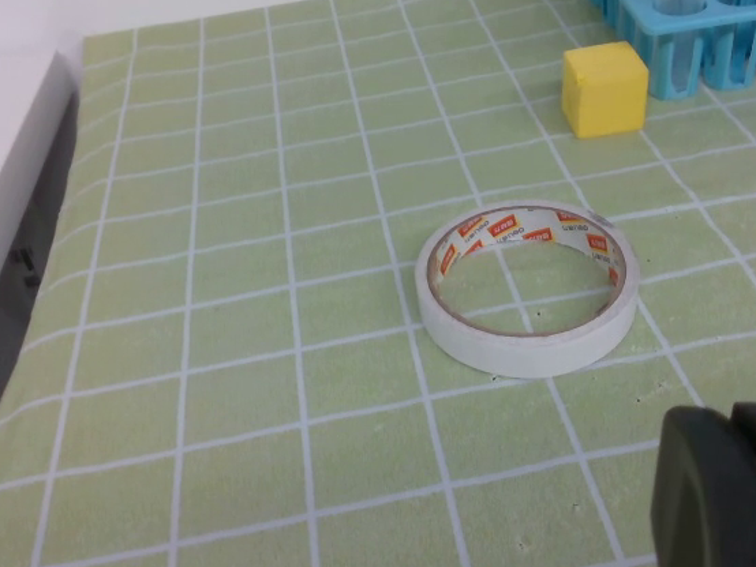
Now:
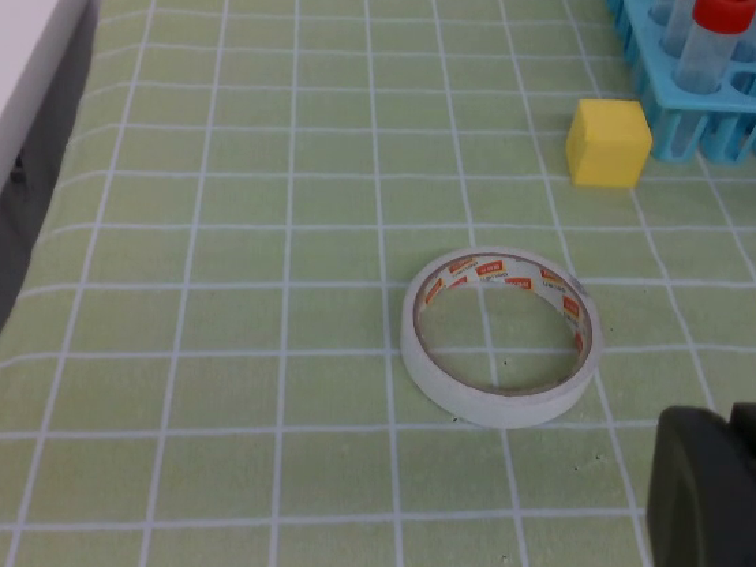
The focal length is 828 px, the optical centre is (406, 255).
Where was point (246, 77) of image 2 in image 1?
[228, 114]
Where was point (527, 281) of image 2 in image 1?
[546, 232]
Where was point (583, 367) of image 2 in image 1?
[622, 293]
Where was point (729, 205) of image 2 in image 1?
[747, 123]
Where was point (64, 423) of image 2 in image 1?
[74, 460]
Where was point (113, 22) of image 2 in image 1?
[93, 96]
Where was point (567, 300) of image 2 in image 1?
[591, 238]
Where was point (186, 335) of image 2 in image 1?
[194, 353]
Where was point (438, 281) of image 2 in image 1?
[450, 247]
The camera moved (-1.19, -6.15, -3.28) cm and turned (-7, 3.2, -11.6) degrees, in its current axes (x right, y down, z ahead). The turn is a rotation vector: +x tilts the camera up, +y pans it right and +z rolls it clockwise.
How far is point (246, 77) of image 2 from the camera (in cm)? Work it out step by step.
In image 1: (228, 114)
Lens distortion: small
With the camera's turn undone = (228, 114) rotated by (7, -3.2, 11.6) degrees = (217, -34)
Shift in y = -34 - 77 = -111 px
Pixels from centre = -34 - 255 = -289 px
Depth = (focal length * move down - pixels from centre * move ahead) / shift = (828 * (-6.15) - (-289) * (-3.28)) / (-111) = (-5092.2 - 947.92) / (-111) = -6040.12 / (-111) = 54.4 cm
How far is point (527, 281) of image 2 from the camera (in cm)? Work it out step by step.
In image 1: (546, 232)
Lens distortion: small
With the camera's turn undone = (546, 232) rotated by (7, -3.2, 11.6) degrees = (512, 155)
Shift in y = 155 - 281 = -126 px
Pixels from centre = 155 - 255 = -100 px
Depth = (focal length * move down - pixels from centre * move ahead) / shift = (828 * (-6.15) - (-100) * (-3.28)) / (-126) = (-5092.2 - 328) / (-126) = -5420.2 / (-126) = 43.0 cm
